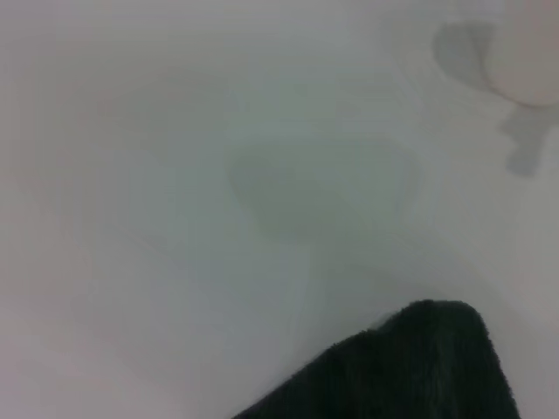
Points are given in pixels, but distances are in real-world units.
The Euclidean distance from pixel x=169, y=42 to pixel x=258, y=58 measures 2 in.
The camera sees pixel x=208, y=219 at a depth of 11 in.
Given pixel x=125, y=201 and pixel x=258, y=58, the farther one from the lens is pixel x=258, y=58.
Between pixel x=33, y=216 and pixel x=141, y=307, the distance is 3 in.
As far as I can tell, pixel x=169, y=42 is 14 in from the camera.
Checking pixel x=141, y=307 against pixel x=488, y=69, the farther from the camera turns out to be pixel x=488, y=69.
